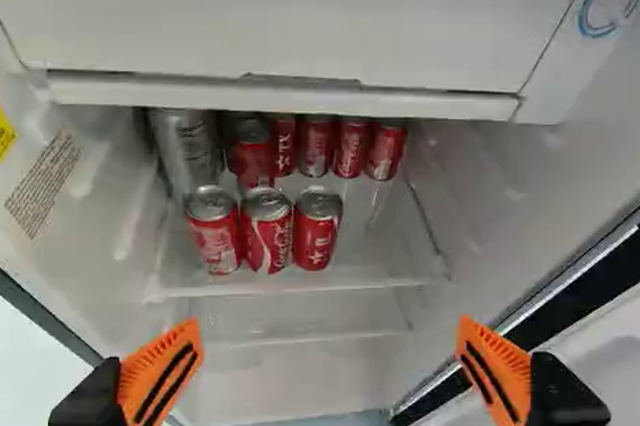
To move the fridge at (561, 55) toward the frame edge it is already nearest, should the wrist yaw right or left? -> Left
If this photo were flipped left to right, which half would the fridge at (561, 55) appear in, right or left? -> Left
